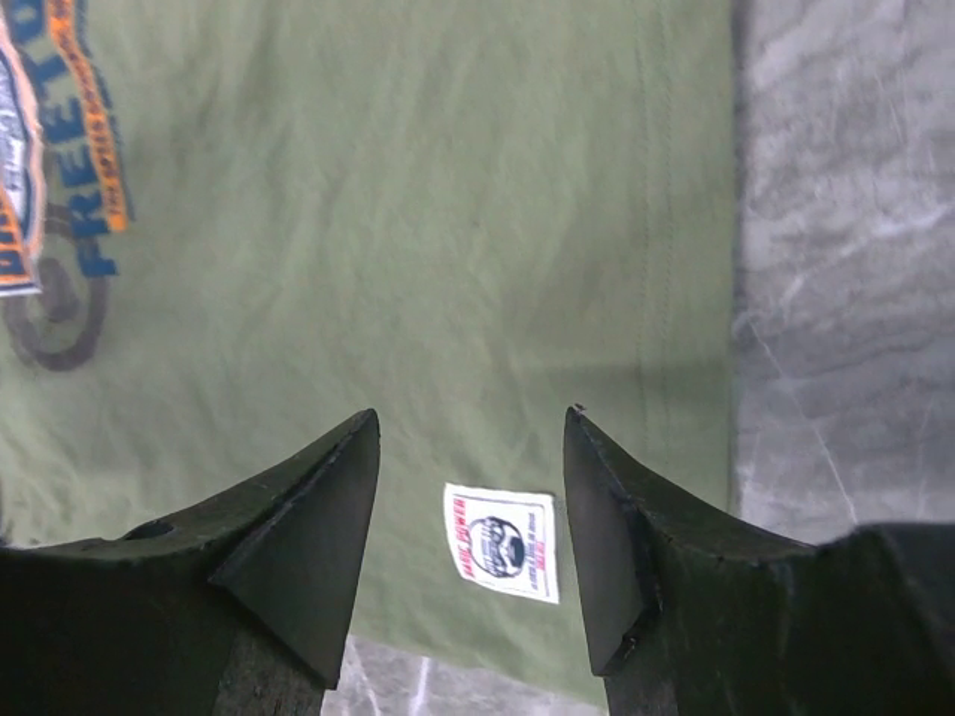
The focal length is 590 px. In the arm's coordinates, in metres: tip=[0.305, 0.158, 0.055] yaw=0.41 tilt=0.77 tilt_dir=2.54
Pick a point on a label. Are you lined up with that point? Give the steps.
Label: pixel (502, 540)
Going straight down, the gripper lands at: (538, 383)
Error right in the picture: about -0.012 m
Error up in the picture: about -0.059 m
Picture right, in the arm's axes = (cos(yaw), sin(yaw)) = (cos(0.41), sin(0.41)) = (0.917, 0.399)
Picture up, in the arm's axes = (-sin(yaw), cos(yaw)) = (-0.399, 0.917)
Move = error right * picture right + error up * picture up = -0.012 * (0.917, 0.399) + (-0.059) * (-0.399, 0.917) = (0.013, -0.059) m
Goal = tip + move = (0.305, 0.158) + (0.013, -0.059) = (0.318, 0.099) m
Distance to move = sqrt(0.013^2 + (-0.059)^2) = 0.060 m
Lined up (within 0.02 m)? 0.060 >= 0.02, so no
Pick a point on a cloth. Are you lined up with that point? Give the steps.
Cloth: pixel (445, 215)
Going straight down, the gripper lands at: (538, 383)
Error right in the picture: about -0.033 m
Error up in the picture: about 0.052 m
Picture right, in the arm's axes = (cos(yaw), sin(yaw)) = (cos(0.41), sin(0.41)) = (0.917, 0.399)
Picture up, in the arm's axes = (-sin(yaw), cos(yaw)) = (-0.399, 0.917)
Move = error right * picture right + error up * picture up = -0.033 * (0.917, 0.399) + 0.052 * (-0.399, 0.917) = (-0.051, 0.035) m
Goal = tip + move = (0.305, 0.158) + (-0.051, 0.035) = (0.254, 0.193) m
Distance to move = sqrt((-0.051)^2 + 0.035^2) = 0.062 m
Lined up (within 0.02 m)? 0.062 >= 0.02, so no
